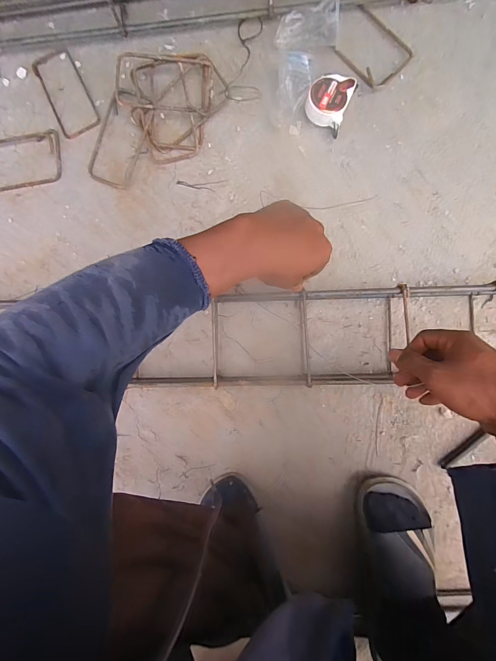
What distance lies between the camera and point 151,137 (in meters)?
0.56

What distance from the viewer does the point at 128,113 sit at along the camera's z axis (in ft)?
1.83

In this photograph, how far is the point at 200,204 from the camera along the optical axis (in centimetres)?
56.0

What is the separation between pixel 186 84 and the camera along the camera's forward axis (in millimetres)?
554

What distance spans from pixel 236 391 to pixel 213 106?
0.47 m

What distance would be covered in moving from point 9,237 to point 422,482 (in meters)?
0.79

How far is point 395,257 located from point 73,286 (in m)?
0.48

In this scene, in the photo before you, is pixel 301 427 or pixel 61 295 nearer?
pixel 61 295

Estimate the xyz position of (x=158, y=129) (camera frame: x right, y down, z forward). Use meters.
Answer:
(-0.149, -0.337, 0.562)

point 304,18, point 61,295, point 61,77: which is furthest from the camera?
point 61,77

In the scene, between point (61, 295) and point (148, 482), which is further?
point (148, 482)

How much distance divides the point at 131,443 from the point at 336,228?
49.2 cm

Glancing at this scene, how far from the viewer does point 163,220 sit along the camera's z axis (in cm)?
55.9

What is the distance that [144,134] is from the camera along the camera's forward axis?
55.4 cm

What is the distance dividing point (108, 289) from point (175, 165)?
0.39 metres

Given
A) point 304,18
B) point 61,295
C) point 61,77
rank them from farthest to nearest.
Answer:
point 61,77
point 304,18
point 61,295

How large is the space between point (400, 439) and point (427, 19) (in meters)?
0.68

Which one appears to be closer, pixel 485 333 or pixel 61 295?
pixel 61 295

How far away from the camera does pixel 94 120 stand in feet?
1.87

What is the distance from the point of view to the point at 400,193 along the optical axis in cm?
54.6

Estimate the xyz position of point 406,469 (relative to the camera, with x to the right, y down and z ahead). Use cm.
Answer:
(25.3, 22.2, 53.7)

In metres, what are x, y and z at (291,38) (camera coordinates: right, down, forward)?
(0.070, -0.471, 0.541)

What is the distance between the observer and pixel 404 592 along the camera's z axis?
1.519 feet
